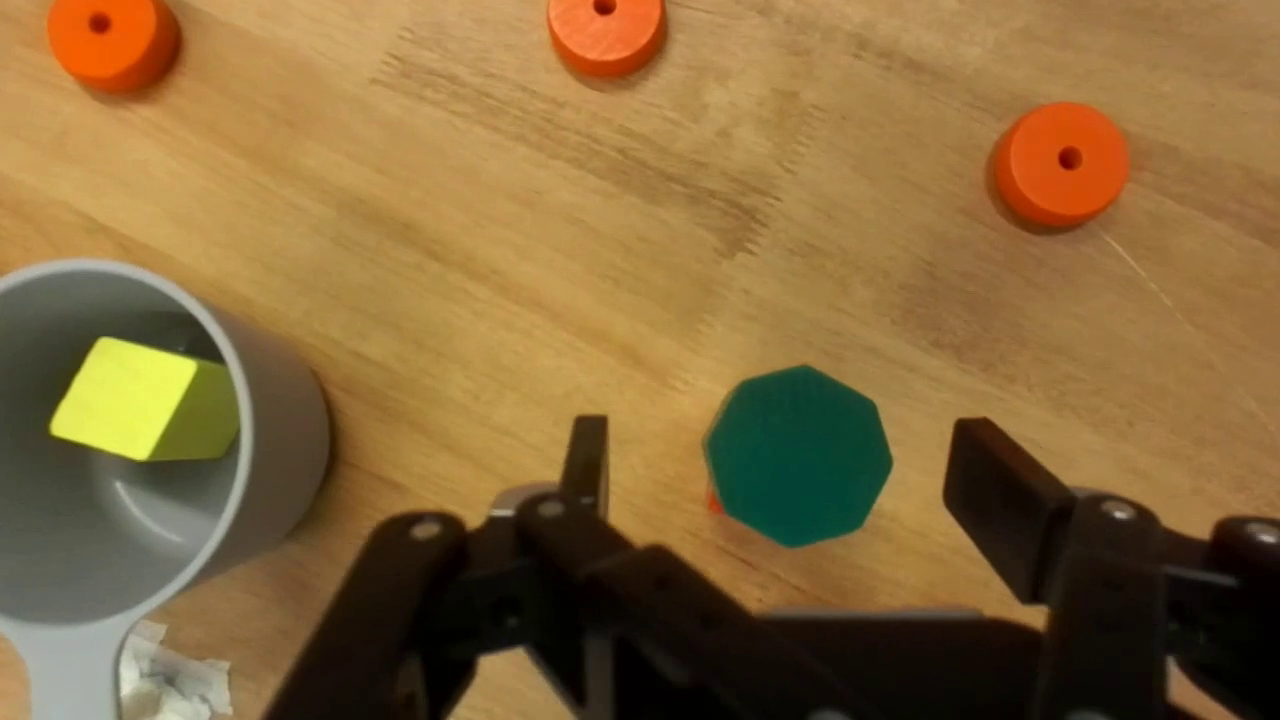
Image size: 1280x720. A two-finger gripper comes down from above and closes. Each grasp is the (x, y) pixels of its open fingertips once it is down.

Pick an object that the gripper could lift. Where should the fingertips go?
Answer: [[760, 572], [796, 336]]

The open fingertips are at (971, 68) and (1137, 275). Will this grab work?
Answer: Yes

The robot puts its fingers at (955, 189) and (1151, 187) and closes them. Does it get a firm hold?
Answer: Yes

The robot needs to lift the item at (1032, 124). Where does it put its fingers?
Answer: [[993, 95], [1110, 249]]

